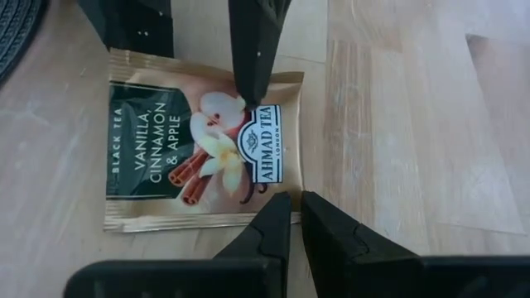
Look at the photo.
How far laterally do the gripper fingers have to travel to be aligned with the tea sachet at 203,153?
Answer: left by 0.034 m
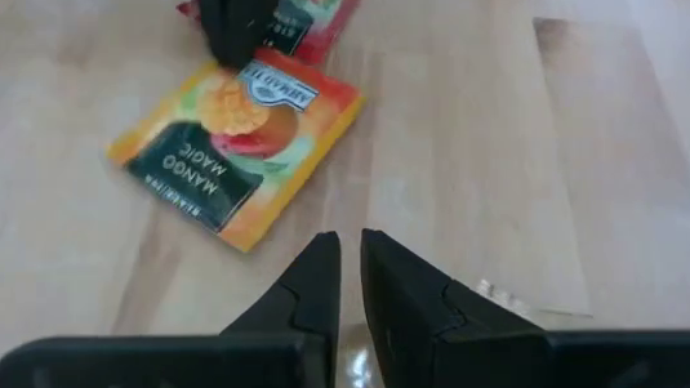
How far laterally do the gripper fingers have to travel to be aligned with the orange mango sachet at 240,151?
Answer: left by 0.034 m
